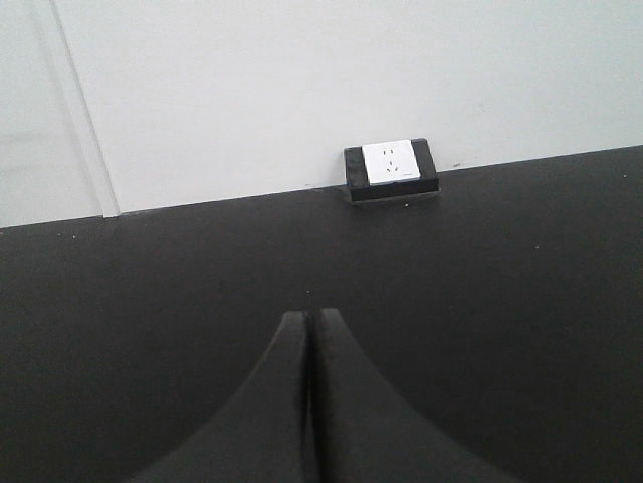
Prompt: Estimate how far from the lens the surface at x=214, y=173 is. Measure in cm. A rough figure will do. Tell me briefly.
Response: From the viewpoint of this photo, the surface at x=214, y=173 is 88 cm away.

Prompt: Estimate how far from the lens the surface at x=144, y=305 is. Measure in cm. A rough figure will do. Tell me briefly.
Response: From the viewpoint of this photo, the surface at x=144, y=305 is 61 cm away.

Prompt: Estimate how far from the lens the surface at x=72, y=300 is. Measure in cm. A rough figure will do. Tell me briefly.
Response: From the viewpoint of this photo, the surface at x=72, y=300 is 65 cm away.

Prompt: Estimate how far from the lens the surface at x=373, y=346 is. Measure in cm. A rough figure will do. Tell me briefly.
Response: From the viewpoint of this photo, the surface at x=373, y=346 is 49 cm away.

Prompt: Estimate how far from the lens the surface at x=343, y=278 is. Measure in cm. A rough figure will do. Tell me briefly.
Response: From the viewpoint of this photo, the surface at x=343, y=278 is 61 cm away.

